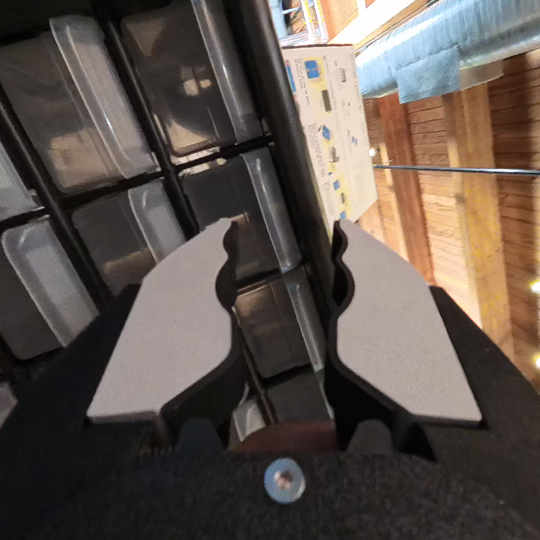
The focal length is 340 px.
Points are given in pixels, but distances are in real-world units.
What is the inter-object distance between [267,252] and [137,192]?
0.06m

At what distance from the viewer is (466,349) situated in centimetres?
7.3

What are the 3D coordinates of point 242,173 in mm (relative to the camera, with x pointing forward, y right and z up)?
(145, -11, 43)

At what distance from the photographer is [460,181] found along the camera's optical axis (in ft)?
10.08

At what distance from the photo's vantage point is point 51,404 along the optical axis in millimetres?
67

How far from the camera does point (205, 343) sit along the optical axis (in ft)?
0.25

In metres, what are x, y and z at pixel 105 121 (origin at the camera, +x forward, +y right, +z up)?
(0.120, -0.058, 0.054)

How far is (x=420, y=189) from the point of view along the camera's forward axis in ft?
14.18

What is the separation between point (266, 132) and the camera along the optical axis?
139 mm

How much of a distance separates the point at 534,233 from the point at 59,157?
12.558 ft

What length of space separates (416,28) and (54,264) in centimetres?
291.8

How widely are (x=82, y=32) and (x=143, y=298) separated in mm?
97

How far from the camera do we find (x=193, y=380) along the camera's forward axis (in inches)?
2.75

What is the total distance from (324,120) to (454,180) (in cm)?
324.1

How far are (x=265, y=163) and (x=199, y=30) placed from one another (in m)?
0.06

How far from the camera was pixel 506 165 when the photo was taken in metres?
2.95

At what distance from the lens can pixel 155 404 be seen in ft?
0.22

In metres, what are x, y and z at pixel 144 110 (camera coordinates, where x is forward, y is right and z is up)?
(0.130, -0.048, 0.063)
